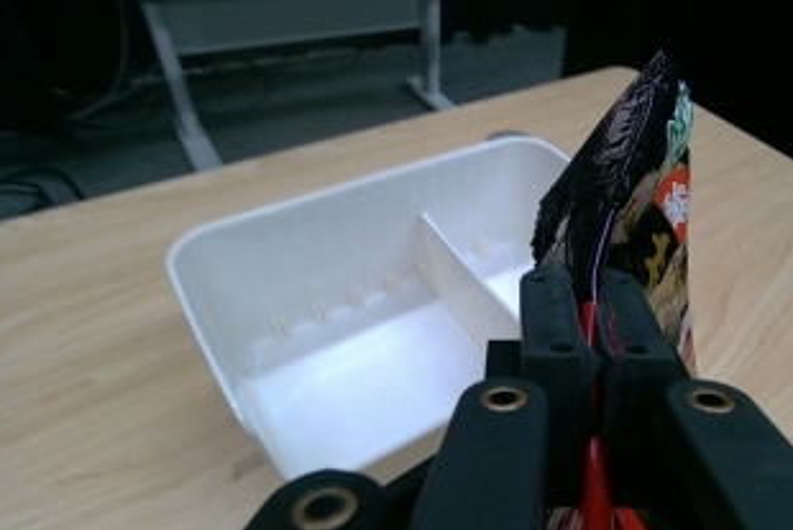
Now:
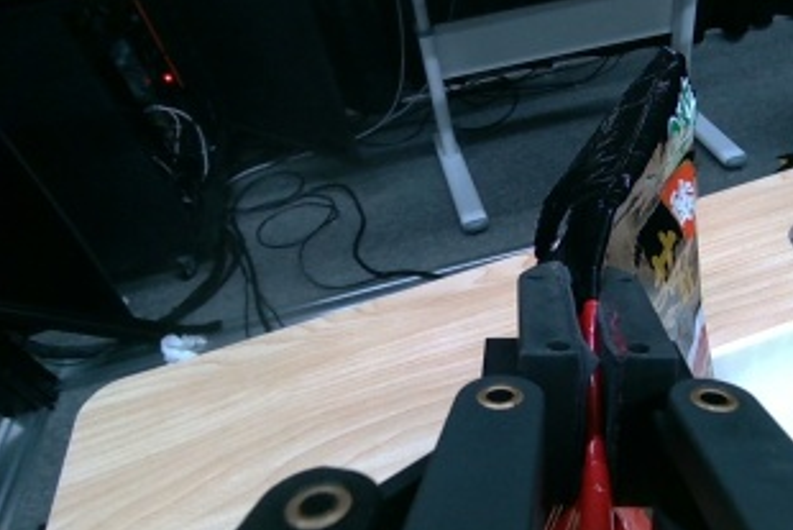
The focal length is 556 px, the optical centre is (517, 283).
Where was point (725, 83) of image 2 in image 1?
[474, 79]
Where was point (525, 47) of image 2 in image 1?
[272, 27]
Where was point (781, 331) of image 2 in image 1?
[449, 158]
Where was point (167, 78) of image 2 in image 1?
out of view
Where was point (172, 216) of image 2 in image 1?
out of view
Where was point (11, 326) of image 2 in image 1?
out of view
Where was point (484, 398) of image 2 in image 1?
on the gripper
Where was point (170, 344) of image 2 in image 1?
out of view
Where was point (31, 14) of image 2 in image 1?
out of view
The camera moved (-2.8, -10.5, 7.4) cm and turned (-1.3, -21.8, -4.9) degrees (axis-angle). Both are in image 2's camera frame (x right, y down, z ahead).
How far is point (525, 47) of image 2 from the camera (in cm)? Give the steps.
Same point in image 1: (272, 27)
Lens distortion: small
Without the rotation = (272, 27) rotated by (1.3, 21.8, 4.9) degrees = (517, 22)
Disparity in y = 22 - 47 = -25 px
Pixels from centre = 22 - 283 = -261 px
Depth = (focal length × move down - pixels from centre × move ahead) / disparity = (556 × (-10.5) - (-261) × 7.4) / (-25) = (-5838 - (-1931.4)) / (-25) = -3906.6 / (-25) = 156.3 cm
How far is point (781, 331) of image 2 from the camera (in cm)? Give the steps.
Same point in image 1: (449, 158)
Lens distortion: small
Without the rotation = (449, 158) rotated by (1.3, 21.8, 4.9) degrees = (676, 144)
Disparity in y = 144 - 331 = -187 px
Pixels from centre = 144 - 283 = -139 px
Depth = (focal length × move down - pixels from centre × move ahead) / disparity = (556 × (-10.5) - (-139) × 7.4) / (-187) = (-5838 - (-1028.6)) / (-187) = -4809.4 / (-187) = 25.7 cm
